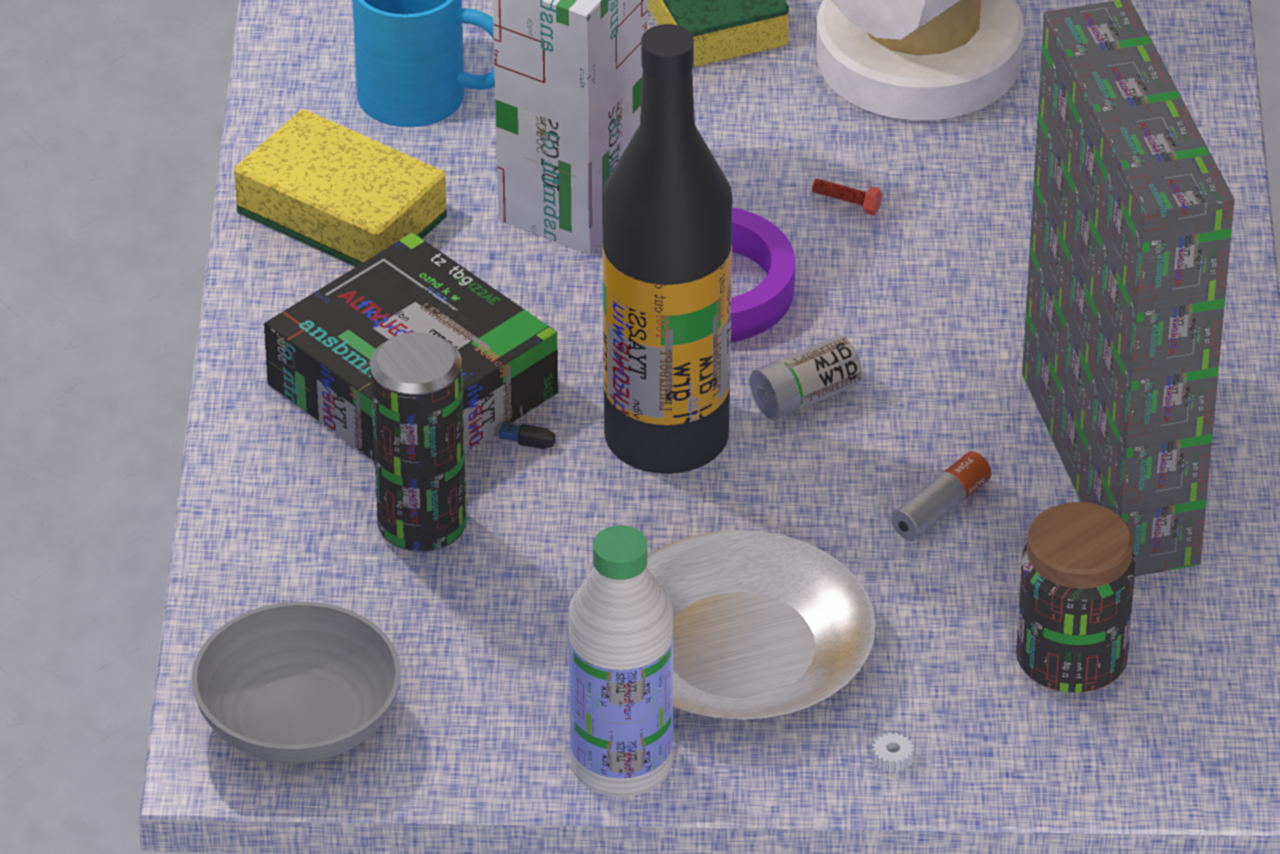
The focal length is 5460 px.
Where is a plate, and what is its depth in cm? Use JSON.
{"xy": [760, 623], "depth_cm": 317.7}
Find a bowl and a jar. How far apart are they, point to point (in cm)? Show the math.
Bowl: at (296, 681), depth ≈ 314.2 cm
Jar: at (1076, 597), depth ≈ 308.3 cm
Offset across the image ≈ 44.7 cm
Depth offset = 314.2 - 308.3 = 5.9 cm
Distance = √(offset across the image² + depth offset²) = √(44.7² + 5.9²) = 45.1 cm
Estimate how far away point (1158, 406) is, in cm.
312.1
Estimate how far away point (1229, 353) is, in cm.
335.8
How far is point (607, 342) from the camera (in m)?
3.239
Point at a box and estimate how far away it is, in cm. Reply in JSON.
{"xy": [390, 305], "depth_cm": 331.4}
